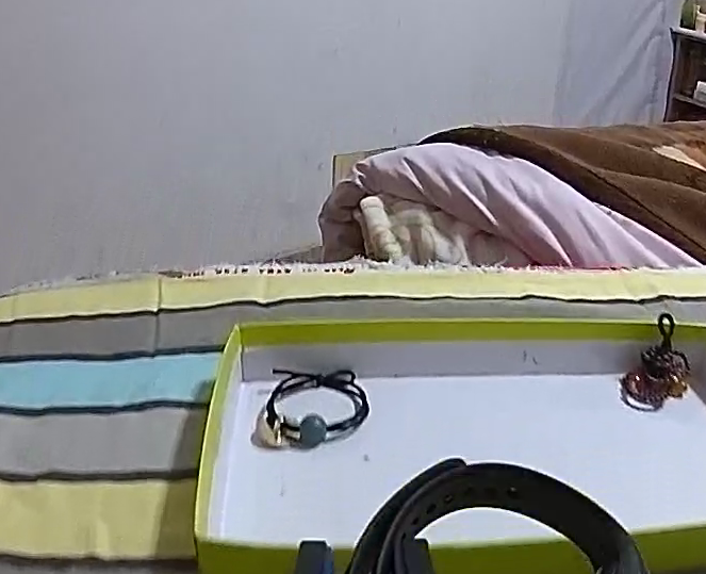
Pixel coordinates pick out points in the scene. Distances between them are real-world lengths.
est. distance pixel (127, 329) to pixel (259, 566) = 22.8 centimeters
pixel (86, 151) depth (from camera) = 115.8 centimeters
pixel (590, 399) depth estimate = 33.3 centimeters
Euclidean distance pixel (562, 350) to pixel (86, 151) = 106.0 centimeters
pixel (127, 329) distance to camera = 39.2 centimeters
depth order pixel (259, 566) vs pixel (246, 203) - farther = pixel (246, 203)
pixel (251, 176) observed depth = 139.1 centimeters
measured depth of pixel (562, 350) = 35.0 centimeters
